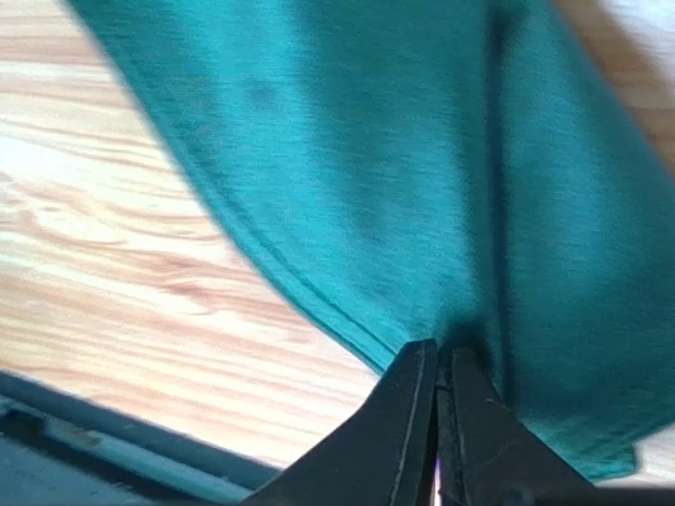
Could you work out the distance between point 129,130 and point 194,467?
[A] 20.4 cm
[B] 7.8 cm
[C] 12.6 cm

C

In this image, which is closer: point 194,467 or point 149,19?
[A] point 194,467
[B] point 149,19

B

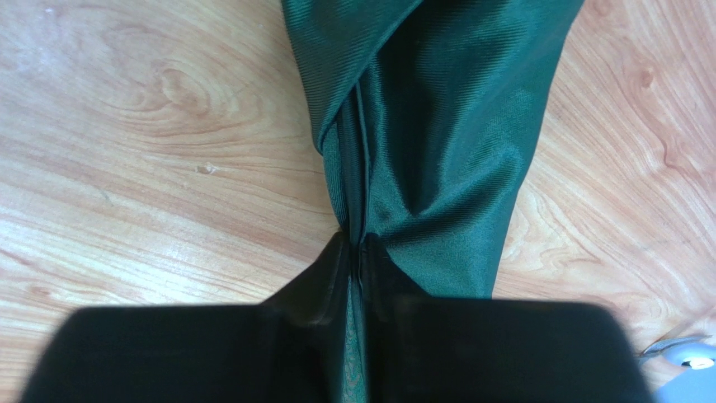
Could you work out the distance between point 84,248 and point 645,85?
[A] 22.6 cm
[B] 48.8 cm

A

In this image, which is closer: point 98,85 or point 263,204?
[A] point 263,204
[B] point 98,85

B

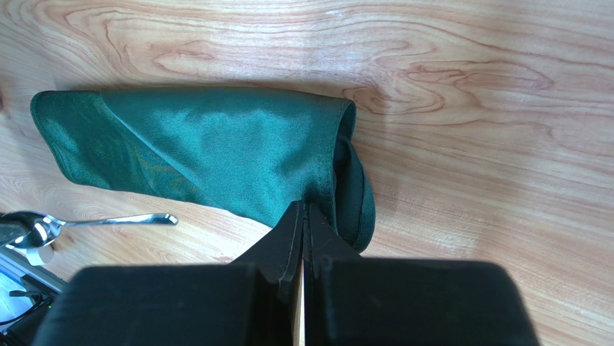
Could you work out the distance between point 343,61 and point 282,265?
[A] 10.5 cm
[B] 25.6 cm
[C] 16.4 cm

A

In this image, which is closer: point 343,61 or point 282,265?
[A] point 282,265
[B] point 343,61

A

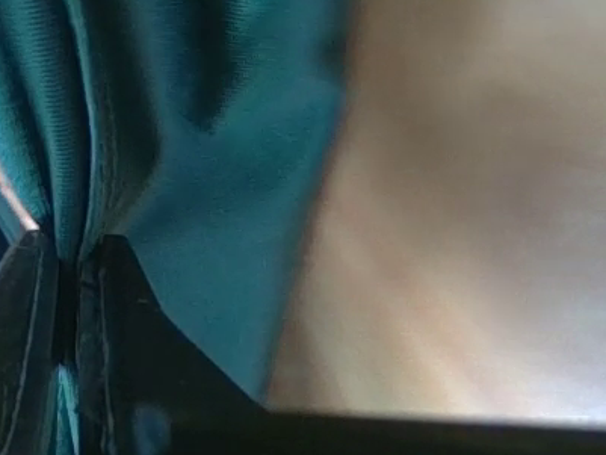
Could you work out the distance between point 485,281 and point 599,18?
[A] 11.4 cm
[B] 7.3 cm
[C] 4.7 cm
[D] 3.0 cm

C

